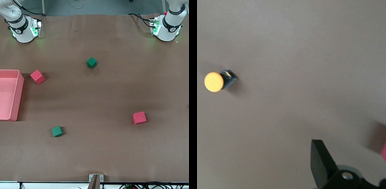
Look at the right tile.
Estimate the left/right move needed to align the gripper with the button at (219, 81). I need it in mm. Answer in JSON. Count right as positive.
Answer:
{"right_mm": -70}
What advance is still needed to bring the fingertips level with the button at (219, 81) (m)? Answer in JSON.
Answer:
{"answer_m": 0.253}
